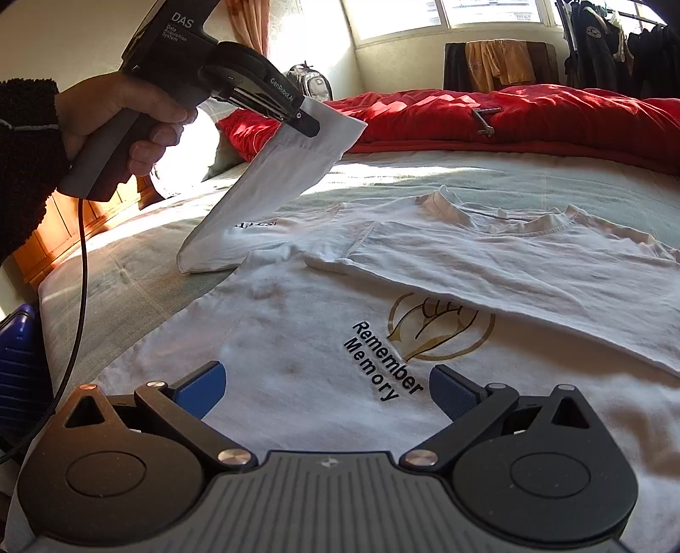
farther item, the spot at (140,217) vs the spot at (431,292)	The spot at (140,217)
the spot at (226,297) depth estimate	12.5 inches
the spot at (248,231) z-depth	18.0 inches
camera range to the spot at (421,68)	74.0 inches
